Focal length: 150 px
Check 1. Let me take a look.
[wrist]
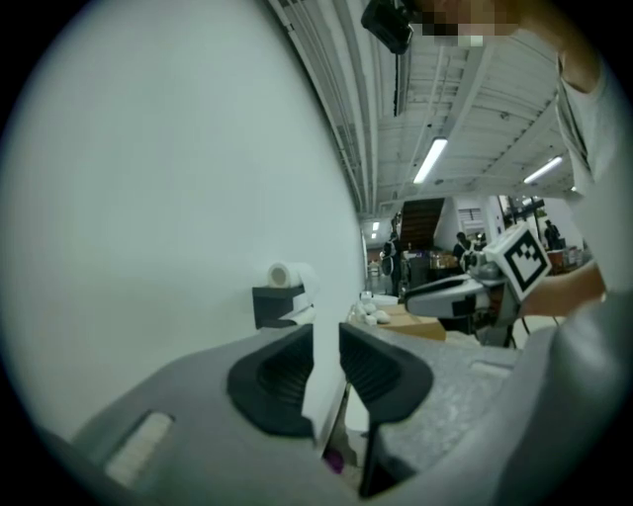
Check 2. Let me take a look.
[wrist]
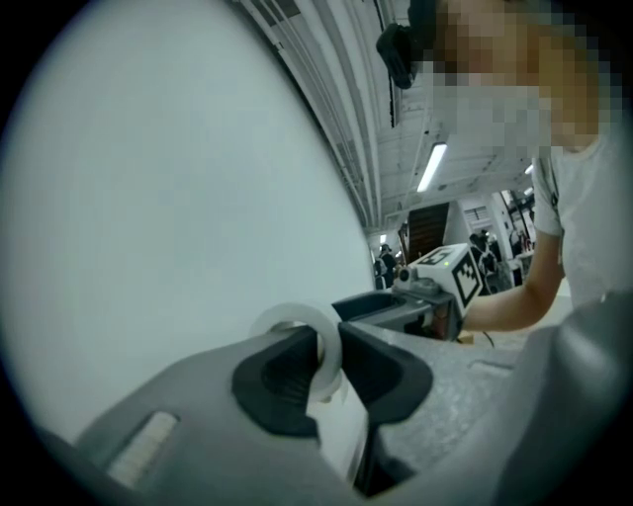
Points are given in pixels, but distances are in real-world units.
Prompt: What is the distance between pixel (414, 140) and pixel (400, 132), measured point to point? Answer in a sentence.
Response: My estimate is 0.310m.

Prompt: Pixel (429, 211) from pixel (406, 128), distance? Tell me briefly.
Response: approx 2.811m

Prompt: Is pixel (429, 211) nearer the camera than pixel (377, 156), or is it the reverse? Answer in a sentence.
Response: It's pixel (377, 156).

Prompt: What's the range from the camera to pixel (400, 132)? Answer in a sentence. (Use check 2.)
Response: Its depth is about 1.525m.

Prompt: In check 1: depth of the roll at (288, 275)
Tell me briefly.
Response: Somewhere near 0.302m.

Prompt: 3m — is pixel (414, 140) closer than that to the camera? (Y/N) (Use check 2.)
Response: Y.

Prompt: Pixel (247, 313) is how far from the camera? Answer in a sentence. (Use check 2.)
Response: I'd say 0.211m.

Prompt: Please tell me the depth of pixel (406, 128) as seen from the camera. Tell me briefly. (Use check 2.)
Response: 1.452m from the camera.

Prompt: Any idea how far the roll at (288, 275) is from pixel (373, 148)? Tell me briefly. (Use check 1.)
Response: roughly 2.128m

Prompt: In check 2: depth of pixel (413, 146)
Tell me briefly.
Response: Roughly 1.729m from the viewpoint.

